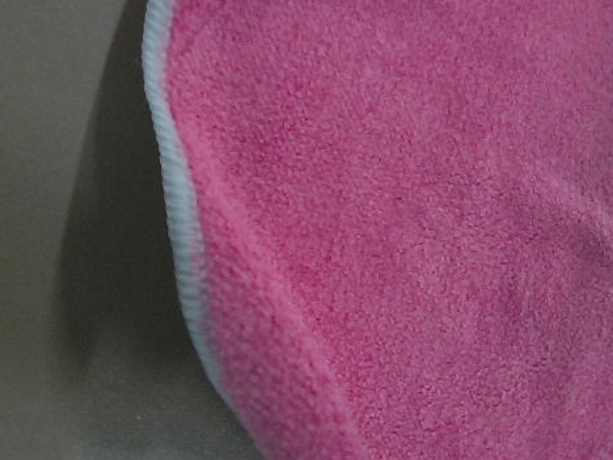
1. I want to know how far the surface at (512,181) is from the camera. Use m. Tell me briefly.
Its depth is about 0.204 m.
2. How far away from the viewer does the surface at (91,401) sit (m)? Tell me briefly.
That's 0.152 m.
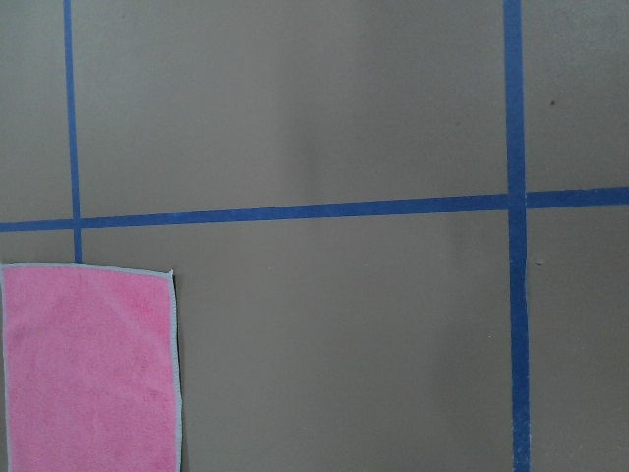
3. I want to know how far the surface at (220,229) is from the camera. Use m. Tell me briefly.
Its depth is about 0.373 m.
4. How far away from the viewer does the surface at (526,206) sit (m)? Tell me briefly.
That's 0.278 m.
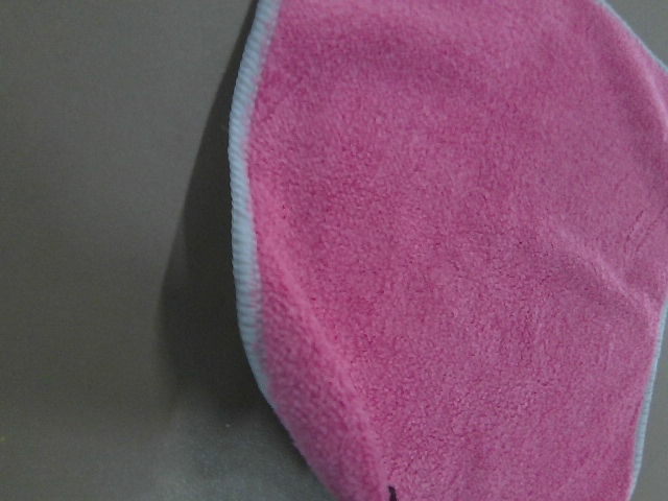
5. I want to know how far the surface at (200,341) is from the camera. Use m. Tell me briefly.
Its depth is about 0.144 m.
6. How far away from the viewer does the surface at (336,391) sit (m)? Tell me briefly.
That's 0.149 m.
